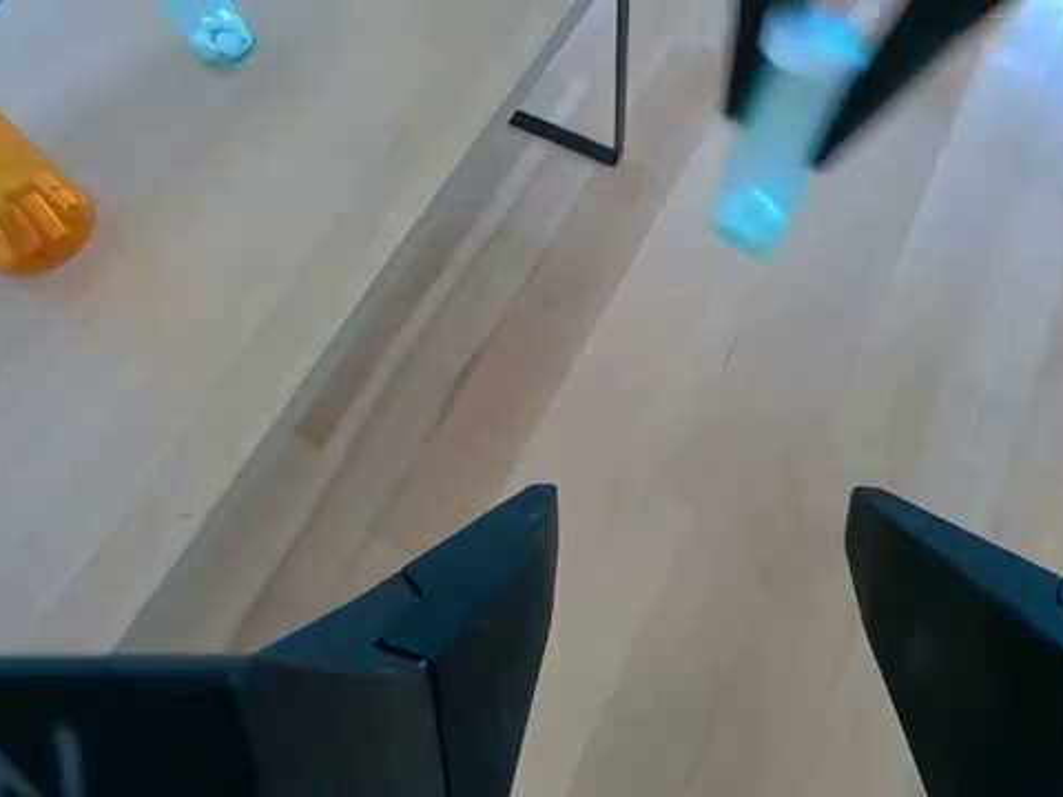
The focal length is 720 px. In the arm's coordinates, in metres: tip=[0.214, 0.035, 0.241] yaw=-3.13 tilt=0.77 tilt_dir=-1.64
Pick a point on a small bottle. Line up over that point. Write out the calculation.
Small bottle: at (811, 40)
Spot straight below the gripper: (620, 660)
Gap right in the image ≈ 0.033 m
Gap up in the image ≈ 0.125 m
Image right, in the arm's axes = (cos(yaw), sin(yaw)) = (cos(-3.13), sin(-3.13)) = (-1.000, -0.012)
Image up, in the arm's axes = (-sin(yaw), cos(yaw)) = (0.012, -1.000)
Move = gap right · image right + gap up · image up = 0.033 · (-1.000, -0.012) + 0.125 · (0.012, -1.000) = (-0.032, -0.125) m
Goal = tip + move = (0.214, 0.035) + (-0.032, -0.125) = (0.182, -0.090) m
Distance to move = √((-0.032)² + (-0.125)²) = 0.129 m
Lined up already (within 0.02 m)? 0.129 ≥ 0.02, so no
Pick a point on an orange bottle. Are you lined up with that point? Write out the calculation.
Orange bottle: at (7, 211)
Spot straight below the gripper: (620, 660)
Gap right in the image ≈ -0.207 m
Gap up in the image ≈ 0.122 m
Image right, in the arm's axes = (cos(yaw), sin(yaw)) = (cos(-3.13), sin(-3.13)) = (-1.000, -0.012)
Image up, in the arm's axes = (-sin(yaw), cos(yaw)) = (0.012, -1.000)
Move = gap right · image right + gap up · image up = -0.207 · (-1.000, -0.012) + 0.122 · (0.012, -1.000) = (0.208, -0.120) m
Goal = tip + move = (0.214, 0.035) + (0.208, -0.120) = (0.422, -0.085) m
Distance to move = √(0.208² + (-0.120)²) = 0.240 m
Lined up (within 0.02 m)? 0.240 ≥ 0.02, so no
